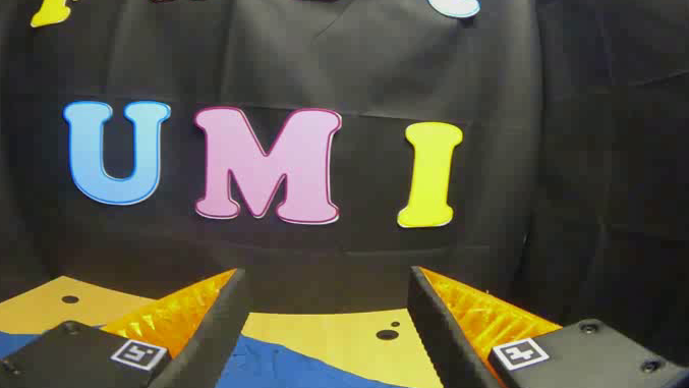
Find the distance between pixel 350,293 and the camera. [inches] 33.6 in
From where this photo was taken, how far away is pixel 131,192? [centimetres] 71.1 cm
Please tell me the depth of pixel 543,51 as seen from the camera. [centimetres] 78.0 cm
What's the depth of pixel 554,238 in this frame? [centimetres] 76.8 cm
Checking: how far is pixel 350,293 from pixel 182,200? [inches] 20.2 in
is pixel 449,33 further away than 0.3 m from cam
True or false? true
